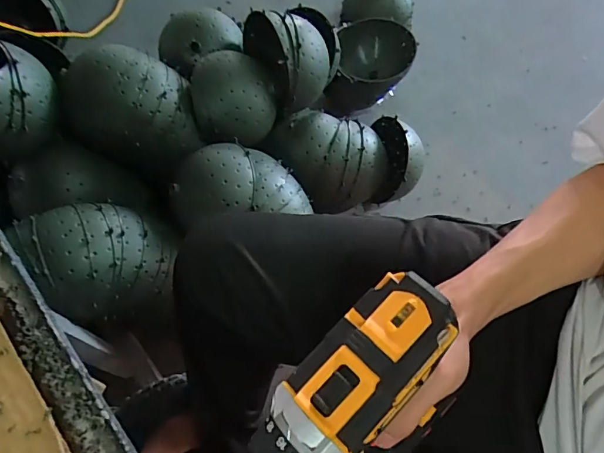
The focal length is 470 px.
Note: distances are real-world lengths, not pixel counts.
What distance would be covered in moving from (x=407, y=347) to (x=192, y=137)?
2.721ft

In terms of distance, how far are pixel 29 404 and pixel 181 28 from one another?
980 mm

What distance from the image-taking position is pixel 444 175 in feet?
4.190

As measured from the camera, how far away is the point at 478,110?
1.379 m

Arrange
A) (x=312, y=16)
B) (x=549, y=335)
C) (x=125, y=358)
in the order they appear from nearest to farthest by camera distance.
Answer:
1. (x=549, y=335)
2. (x=125, y=358)
3. (x=312, y=16)

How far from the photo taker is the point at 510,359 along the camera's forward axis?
1.376 ft

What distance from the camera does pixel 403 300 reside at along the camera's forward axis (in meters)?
0.262

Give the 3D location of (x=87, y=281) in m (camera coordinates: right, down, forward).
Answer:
(-0.355, 0.091, 0.771)

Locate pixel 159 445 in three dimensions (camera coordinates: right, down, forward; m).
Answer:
(-0.223, 0.345, 0.733)

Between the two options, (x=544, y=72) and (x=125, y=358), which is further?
(x=544, y=72)

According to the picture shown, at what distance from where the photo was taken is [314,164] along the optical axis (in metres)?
1.050

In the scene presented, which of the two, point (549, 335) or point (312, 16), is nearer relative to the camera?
point (549, 335)

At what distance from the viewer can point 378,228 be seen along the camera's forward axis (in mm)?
488

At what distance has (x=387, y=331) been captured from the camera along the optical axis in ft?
0.840

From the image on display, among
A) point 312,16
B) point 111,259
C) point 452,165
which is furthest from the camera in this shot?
point 452,165

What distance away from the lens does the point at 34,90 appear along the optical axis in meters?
0.846

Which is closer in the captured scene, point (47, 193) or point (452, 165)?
point (47, 193)

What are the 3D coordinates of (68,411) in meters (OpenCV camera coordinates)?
(-0.170, 0.135, 0.340)

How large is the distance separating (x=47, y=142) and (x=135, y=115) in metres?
0.185

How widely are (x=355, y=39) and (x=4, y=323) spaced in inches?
45.91

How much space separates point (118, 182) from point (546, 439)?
3.002 ft

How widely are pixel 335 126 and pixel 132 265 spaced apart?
55.5 cm

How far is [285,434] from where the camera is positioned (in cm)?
25.0
